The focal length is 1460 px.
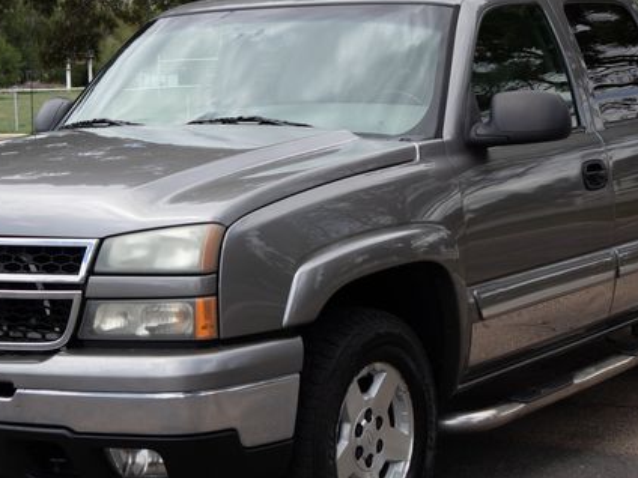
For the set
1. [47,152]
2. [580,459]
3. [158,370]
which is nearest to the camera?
[158,370]

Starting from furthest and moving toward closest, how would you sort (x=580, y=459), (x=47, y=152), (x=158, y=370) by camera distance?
1. (x=580, y=459)
2. (x=47, y=152)
3. (x=158, y=370)

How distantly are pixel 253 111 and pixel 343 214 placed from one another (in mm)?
983

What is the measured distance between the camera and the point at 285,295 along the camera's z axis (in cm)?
409

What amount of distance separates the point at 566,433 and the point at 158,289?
9.15 ft

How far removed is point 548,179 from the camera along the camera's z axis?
5342 mm

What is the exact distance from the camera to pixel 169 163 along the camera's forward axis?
14.7 ft

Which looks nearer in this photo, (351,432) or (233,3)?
(351,432)

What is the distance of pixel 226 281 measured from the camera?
3.95m

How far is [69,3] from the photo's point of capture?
65.9 ft

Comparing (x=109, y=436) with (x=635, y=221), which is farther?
(x=635, y=221)

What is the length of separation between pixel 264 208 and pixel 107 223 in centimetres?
45

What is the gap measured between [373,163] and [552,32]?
60.2 inches

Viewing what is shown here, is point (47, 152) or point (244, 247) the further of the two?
point (47, 152)

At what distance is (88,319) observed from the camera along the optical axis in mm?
3969

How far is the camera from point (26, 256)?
4033 millimetres

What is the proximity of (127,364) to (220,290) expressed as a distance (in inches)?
12.6

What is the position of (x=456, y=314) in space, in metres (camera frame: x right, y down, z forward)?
(0.46, 0.25, 4.86)

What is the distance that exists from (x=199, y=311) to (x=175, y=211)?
11.8 inches

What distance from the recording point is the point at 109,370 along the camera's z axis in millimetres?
3882

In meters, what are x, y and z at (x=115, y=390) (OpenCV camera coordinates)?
(-0.54, 0.40, 3.87)

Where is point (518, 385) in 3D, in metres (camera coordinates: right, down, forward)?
(0.94, 0.69, 6.88)

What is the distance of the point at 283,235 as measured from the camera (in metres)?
4.12
